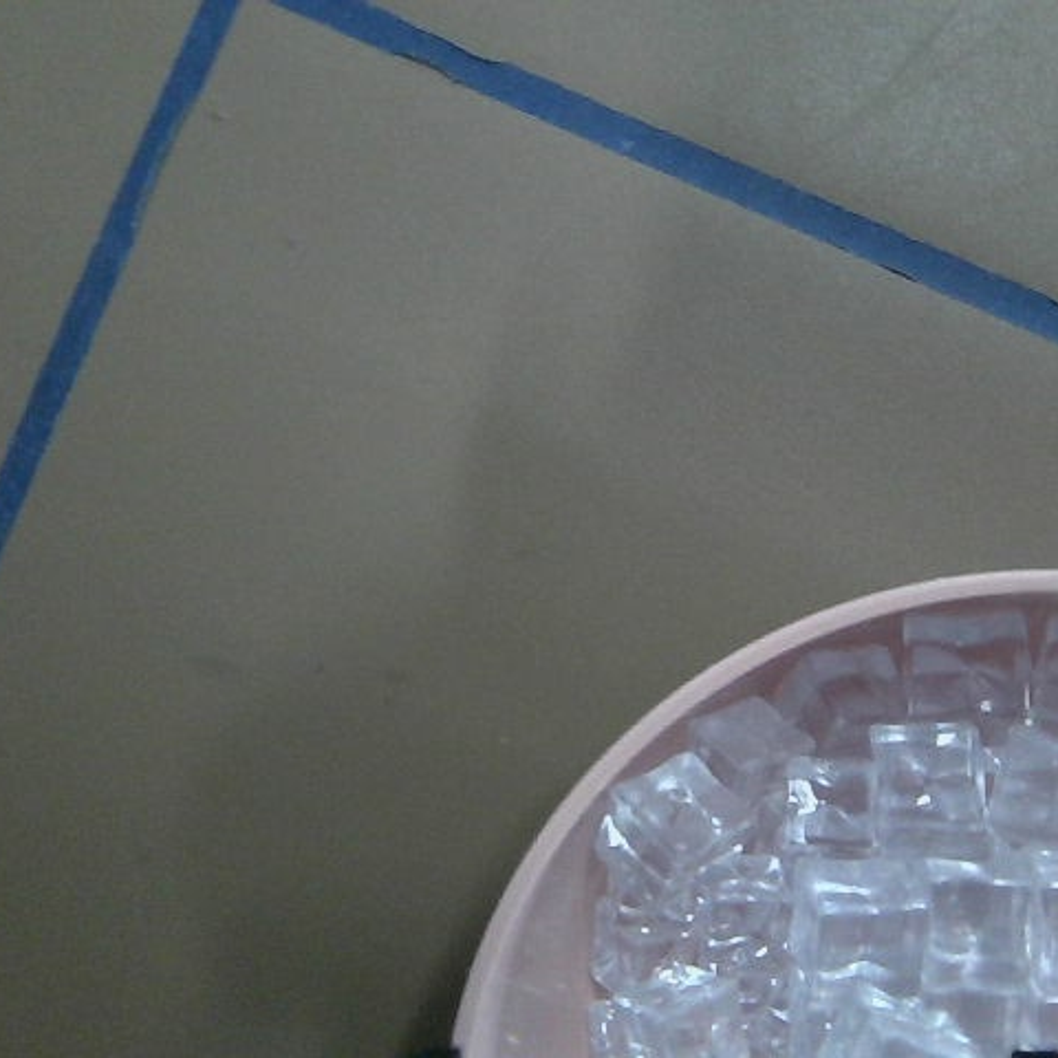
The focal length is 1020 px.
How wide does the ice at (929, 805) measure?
Somewhere near 21 millimetres.

